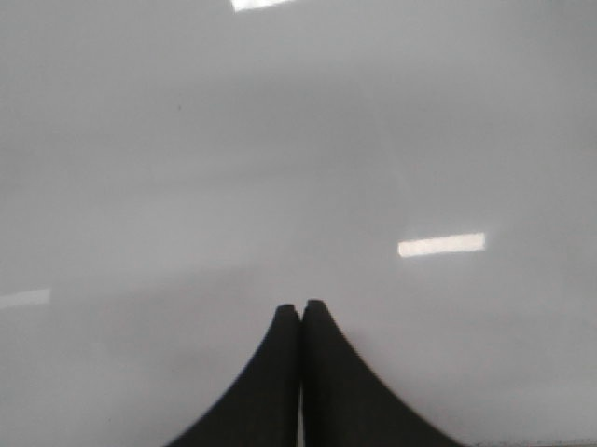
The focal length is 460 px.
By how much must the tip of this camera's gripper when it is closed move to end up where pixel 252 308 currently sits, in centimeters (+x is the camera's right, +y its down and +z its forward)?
(-2.0, 0.4, 5.6)

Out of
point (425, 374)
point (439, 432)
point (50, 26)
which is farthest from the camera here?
point (50, 26)

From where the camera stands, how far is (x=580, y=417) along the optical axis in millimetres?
151

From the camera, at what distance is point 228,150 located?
17.4 cm

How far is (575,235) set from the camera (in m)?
0.161

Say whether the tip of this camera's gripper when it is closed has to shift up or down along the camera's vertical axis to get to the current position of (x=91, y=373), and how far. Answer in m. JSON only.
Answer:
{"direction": "down", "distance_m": 0.031}

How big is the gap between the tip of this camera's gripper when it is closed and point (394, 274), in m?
0.061

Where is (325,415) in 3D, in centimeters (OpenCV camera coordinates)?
(0.3, 3.0, 6.9)

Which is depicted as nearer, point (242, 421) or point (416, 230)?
point (242, 421)

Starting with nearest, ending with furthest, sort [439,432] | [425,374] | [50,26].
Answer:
[439,432] → [425,374] → [50,26]

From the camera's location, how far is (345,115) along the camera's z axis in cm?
17.1

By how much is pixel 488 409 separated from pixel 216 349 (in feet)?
0.323

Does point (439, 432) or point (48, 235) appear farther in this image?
point (48, 235)

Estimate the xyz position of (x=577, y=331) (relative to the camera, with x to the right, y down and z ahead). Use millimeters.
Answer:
(95, 41, 159)

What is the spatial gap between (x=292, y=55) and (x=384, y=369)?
0.123 metres

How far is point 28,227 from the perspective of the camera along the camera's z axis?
0.180 metres

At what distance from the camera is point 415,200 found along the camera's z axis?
16.6cm

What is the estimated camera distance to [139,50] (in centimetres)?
18.3

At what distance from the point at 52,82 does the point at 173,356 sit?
119 millimetres

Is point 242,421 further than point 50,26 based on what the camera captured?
No

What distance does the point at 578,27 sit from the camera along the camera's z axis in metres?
0.163

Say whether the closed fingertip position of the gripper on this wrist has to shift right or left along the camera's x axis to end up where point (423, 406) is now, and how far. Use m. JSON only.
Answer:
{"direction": "right", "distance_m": 0.041}

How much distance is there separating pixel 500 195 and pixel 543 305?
4.1cm

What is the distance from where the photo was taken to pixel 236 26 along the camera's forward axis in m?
0.180

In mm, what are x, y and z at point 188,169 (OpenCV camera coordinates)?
(-43, -17, 175)

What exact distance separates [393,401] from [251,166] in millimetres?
116

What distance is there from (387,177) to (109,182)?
106mm
